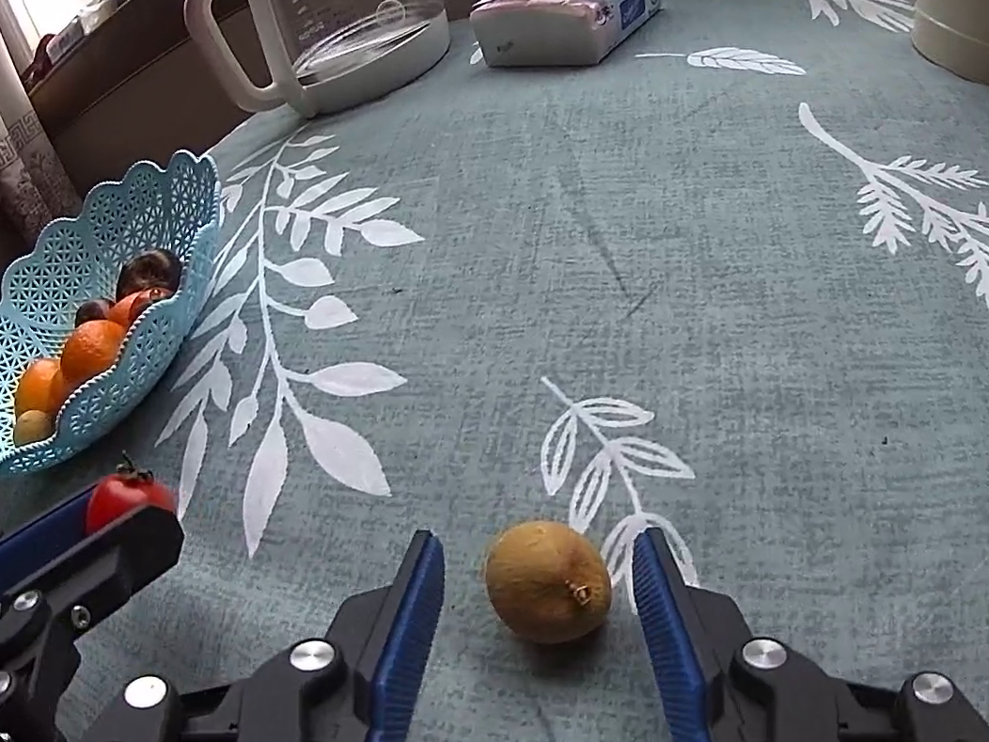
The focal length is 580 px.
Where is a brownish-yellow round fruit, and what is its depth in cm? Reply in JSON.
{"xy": [545, 576], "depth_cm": 11.5}
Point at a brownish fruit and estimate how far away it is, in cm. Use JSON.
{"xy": [149, 270], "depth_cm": 25.1}
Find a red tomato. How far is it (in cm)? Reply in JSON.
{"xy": [128, 487], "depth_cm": 12.4}
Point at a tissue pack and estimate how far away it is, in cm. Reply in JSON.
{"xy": [582, 3], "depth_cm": 29.5}
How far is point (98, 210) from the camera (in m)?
0.281
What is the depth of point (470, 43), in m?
0.409
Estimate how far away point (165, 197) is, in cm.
28.2
